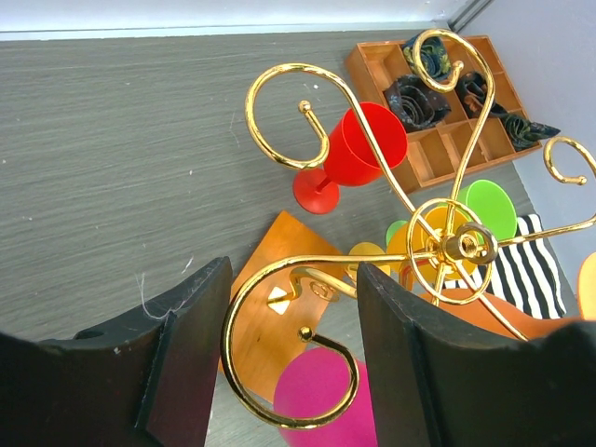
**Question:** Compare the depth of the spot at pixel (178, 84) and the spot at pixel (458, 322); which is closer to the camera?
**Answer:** The spot at pixel (458, 322)

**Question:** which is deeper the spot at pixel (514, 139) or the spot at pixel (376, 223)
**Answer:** The spot at pixel (514, 139)

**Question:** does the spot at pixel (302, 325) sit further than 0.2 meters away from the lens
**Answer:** Yes

